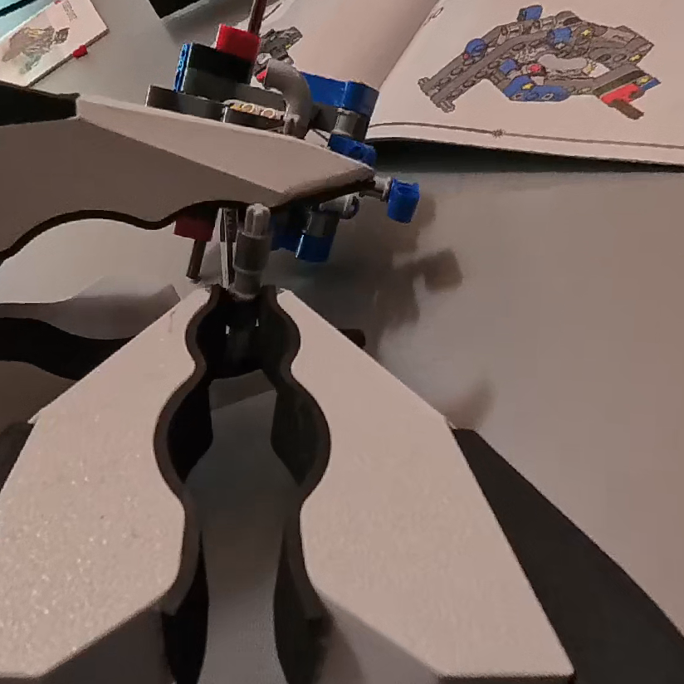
pixel (x=30, y=595) z-depth (metres) = 0.065
the thin grey rod near (x=250, y=247) camera range (metres) = 0.137
shallower of the assembly near (x=306, y=96) and the open instruction booklet near (x=608, y=53) = assembly
pixel (x=322, y=529) depth estimate (metres) = 0.079
